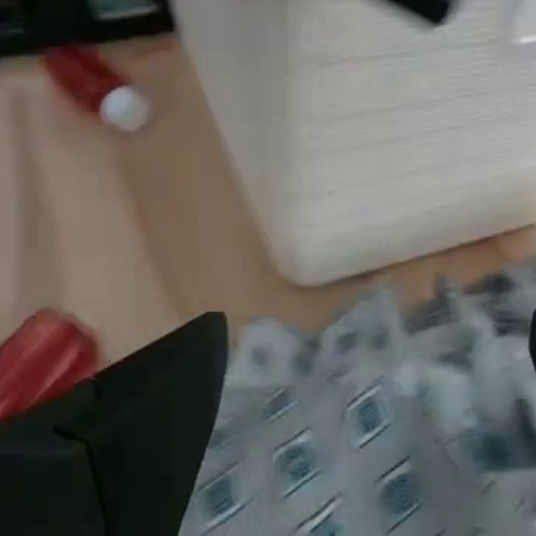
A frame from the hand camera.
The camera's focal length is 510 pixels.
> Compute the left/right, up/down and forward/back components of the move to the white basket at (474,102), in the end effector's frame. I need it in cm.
You'd move 4.8 centimetres to the right, 4.0 centimetres up and 14.6 centimetres forward.
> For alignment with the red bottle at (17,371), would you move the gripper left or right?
Easy: left.
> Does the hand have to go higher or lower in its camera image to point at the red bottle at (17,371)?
The answer is down.
